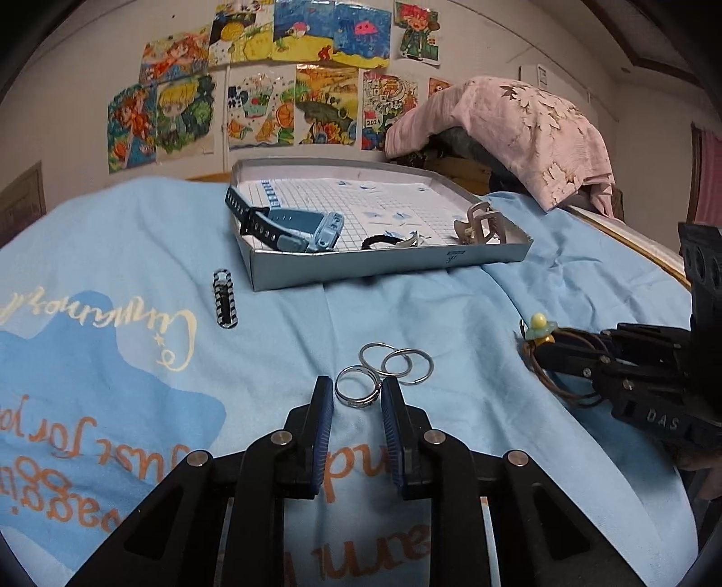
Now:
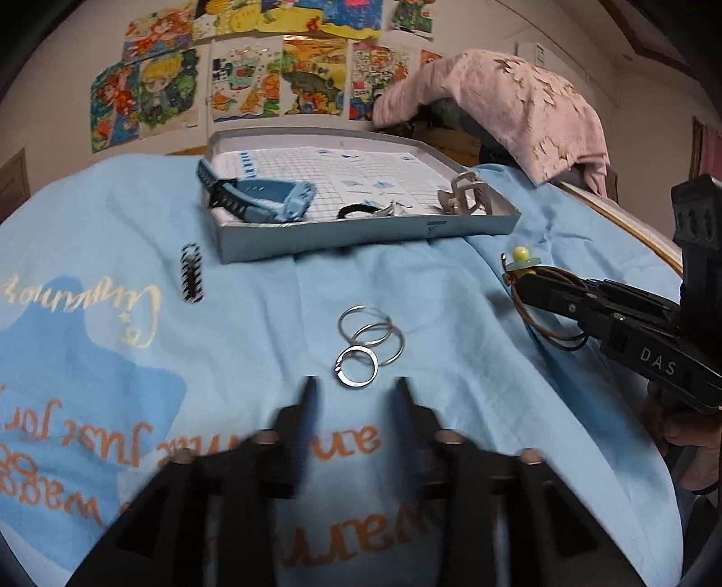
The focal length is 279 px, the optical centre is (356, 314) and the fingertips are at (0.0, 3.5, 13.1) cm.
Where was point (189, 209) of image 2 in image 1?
[217, 235]
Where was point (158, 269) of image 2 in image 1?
[192, 294]
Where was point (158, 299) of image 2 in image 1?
[194, 323]
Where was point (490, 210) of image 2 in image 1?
[504, 238]
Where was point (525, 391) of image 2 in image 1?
[541, 405]
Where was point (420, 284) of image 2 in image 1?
[443, 313]
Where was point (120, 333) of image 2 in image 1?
[155, 355]
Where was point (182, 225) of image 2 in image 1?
[211, 251]
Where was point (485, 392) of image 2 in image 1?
[506, 410]
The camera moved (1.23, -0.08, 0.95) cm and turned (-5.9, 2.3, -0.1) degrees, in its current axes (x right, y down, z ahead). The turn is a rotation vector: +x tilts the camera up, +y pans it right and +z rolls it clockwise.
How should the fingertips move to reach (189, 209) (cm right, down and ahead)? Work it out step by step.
Same point in image 1: (217, 235)
Lens distortion: too large to triangulate
Depth ~ 20.2 cm
Right of the camera ~ -14.9 cm
Down from the camera ~ -9.4 cm
From the fingertips = (right, down, depth) - fingertips = (-14.9, -9.4, 20.2) - (0.0, 3.5, 13.1) = (-14.9, -12.9, 7.1) cm
Is that point where the fingertips would close? no
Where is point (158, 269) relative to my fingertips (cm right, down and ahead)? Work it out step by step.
Same point in image 1: (192, 294)
Lens distortion: too large to triangulate
Depth ~ 15.0 cm
Right of the camera ~ -13.2 cm
Down from the camera ~ -3.0 cm
From the fingertips = (right, down, depth) - fingertips = (-13.2, -3.0, 15.0) - (0.0, 3.5, 13.1) = (-13.2, -6.5, 1.9) cm
Is that point where the fingertips would close? no
